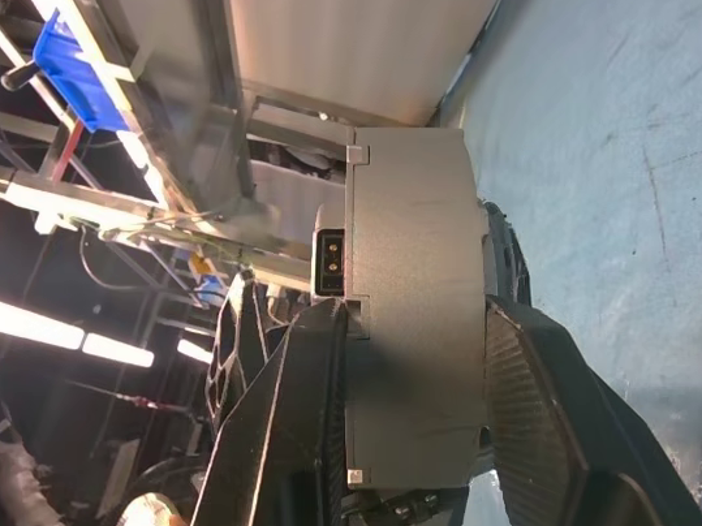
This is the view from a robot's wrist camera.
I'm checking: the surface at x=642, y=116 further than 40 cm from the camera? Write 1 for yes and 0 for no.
0
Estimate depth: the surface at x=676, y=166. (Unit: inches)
approximately 9.9 in
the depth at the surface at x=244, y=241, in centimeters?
approximately 100.7 cm
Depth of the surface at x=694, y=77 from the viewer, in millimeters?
approximately 256 mm
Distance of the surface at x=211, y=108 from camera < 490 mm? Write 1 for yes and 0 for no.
0
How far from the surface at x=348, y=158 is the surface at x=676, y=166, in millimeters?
approximately 219 mm
